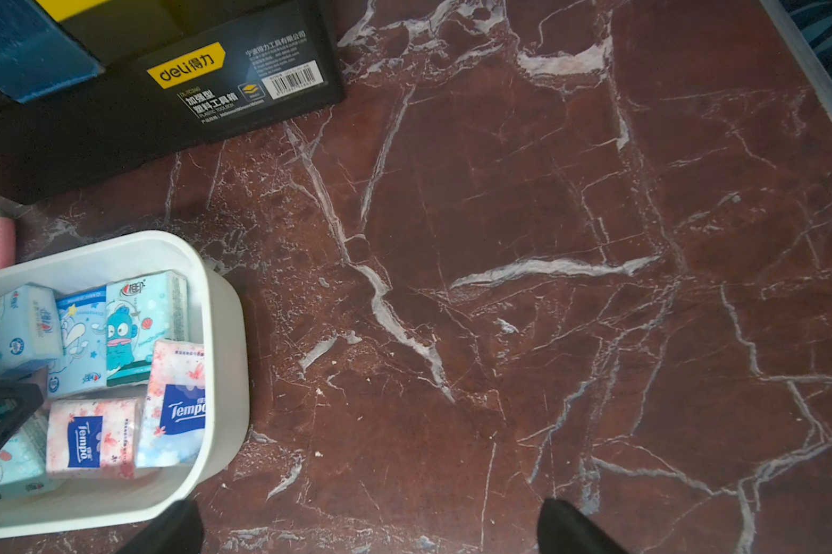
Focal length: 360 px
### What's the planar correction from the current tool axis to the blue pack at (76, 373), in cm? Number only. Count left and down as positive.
[+22.0, +6.9]

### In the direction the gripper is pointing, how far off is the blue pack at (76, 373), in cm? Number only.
15.7

